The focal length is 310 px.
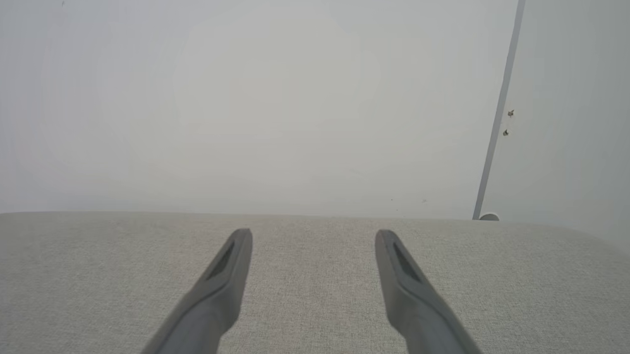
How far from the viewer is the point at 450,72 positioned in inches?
20.56

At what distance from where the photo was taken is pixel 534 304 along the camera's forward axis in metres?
0.288

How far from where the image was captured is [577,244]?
0.393 meters

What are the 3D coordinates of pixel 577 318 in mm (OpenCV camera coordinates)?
(235, 127, 273)

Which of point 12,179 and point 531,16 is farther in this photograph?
point 12,179

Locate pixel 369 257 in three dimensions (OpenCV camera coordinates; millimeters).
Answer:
(63, 92, 356)

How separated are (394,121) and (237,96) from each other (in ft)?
0.938

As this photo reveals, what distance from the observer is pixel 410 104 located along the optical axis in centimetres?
54.7

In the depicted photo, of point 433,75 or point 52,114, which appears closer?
point 433,75

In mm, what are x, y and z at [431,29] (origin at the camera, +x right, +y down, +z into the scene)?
(185, -233, 499)

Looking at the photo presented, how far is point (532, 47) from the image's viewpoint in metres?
0.517

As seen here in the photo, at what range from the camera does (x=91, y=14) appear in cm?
52.7

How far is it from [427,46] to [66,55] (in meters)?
0.641

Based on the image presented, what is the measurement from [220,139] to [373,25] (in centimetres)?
33.6

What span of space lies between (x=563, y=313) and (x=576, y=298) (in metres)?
0.035

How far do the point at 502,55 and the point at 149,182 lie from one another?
2.282ft

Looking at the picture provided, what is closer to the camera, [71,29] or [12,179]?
[71,29]

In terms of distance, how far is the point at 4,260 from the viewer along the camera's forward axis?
37.2 cm

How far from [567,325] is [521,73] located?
16.81 inches

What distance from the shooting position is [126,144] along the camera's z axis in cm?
61.7

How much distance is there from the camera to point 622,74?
20.37 inches
